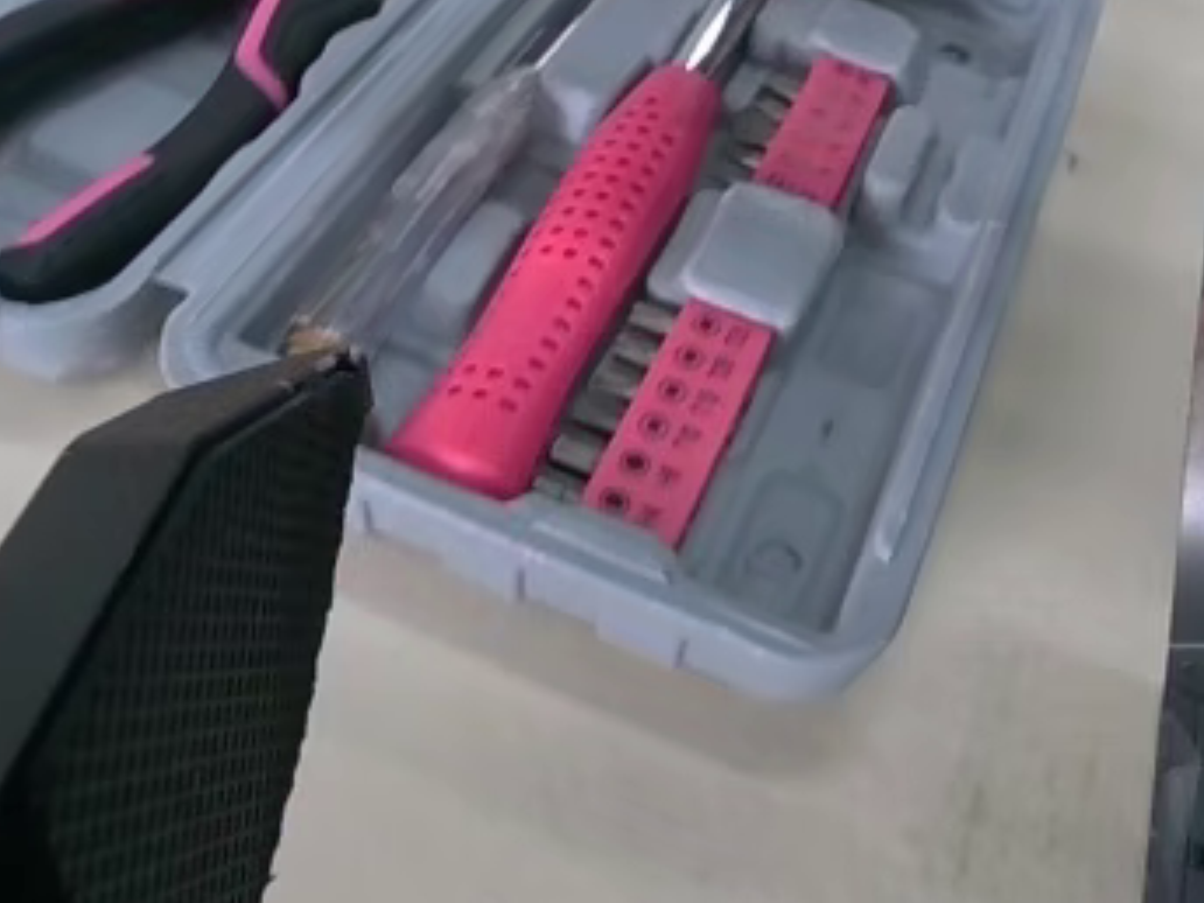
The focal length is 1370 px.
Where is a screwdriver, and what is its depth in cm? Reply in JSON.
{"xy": [484, 432], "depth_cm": 20.5}
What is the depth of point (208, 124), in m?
0.243
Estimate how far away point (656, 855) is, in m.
0.185
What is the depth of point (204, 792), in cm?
7.3
